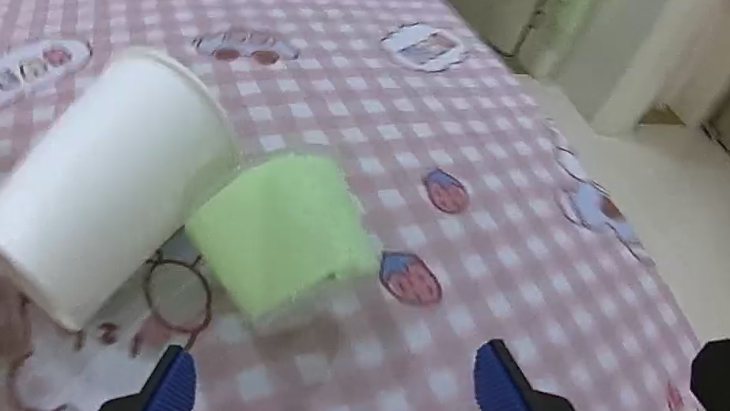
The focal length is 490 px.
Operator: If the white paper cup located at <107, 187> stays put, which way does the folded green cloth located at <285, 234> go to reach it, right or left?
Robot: left
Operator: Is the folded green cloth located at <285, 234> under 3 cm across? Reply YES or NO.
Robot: NO
